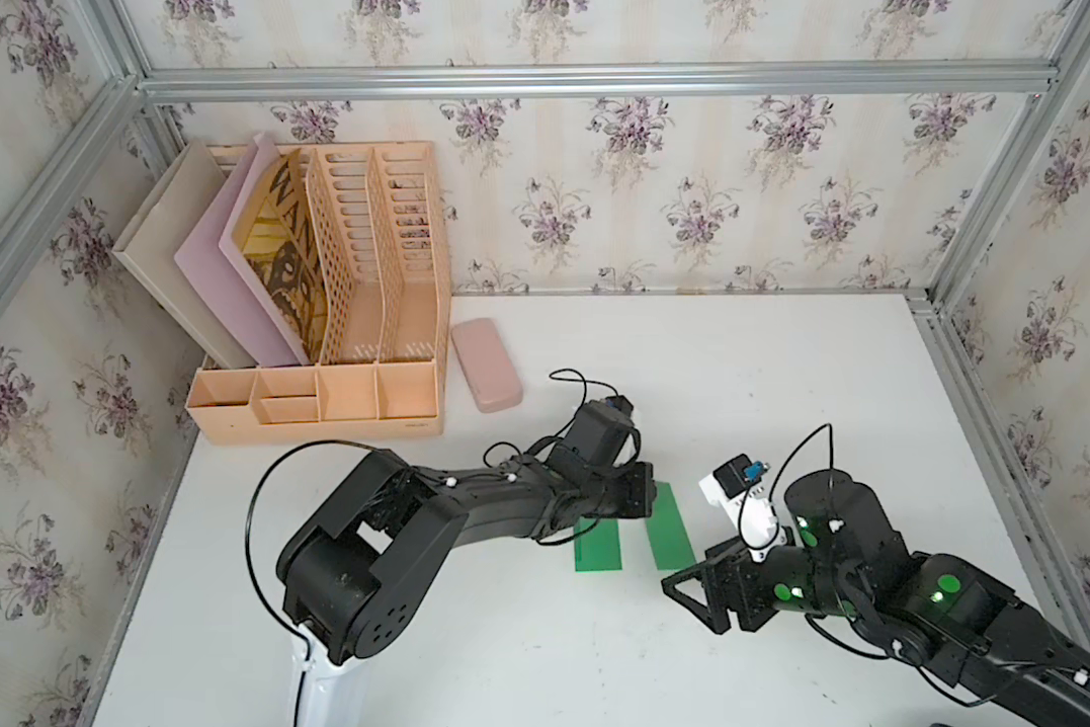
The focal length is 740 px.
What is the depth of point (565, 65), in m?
0.982
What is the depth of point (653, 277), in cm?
125.7
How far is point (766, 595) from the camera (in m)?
0.659
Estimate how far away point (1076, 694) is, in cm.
47.9
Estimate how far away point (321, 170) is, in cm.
105.6
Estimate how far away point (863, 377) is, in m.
1.135
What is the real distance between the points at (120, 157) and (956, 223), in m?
1.228
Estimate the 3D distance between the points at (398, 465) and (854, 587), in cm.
36.7
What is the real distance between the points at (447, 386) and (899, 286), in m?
0.794
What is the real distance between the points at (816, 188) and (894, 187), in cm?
12.1
